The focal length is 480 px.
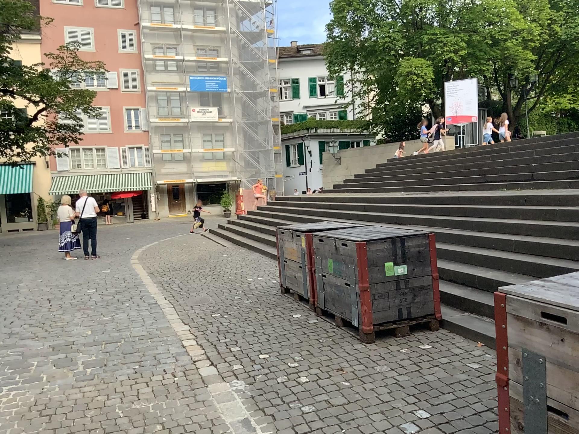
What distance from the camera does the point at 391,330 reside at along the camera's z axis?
452cm

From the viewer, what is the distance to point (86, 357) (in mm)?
4410

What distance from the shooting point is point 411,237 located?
450 cm

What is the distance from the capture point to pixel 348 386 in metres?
3.46

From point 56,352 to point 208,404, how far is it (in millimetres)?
2036

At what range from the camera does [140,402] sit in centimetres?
341

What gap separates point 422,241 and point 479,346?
1030 millimetres

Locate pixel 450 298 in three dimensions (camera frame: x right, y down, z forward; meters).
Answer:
(1.70, 0.84, 4.97)

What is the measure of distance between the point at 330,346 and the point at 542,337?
2548 mm

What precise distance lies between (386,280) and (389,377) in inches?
41.9

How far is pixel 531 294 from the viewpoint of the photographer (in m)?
2.10

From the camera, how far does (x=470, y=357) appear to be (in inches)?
150

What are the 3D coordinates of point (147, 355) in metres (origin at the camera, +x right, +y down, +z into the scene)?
(-1.27, 1.27, 4.43)

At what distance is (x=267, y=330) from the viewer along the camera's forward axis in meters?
4.95

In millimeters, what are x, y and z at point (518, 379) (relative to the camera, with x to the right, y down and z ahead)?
(1066, 743, 2203)

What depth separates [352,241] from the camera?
447cm
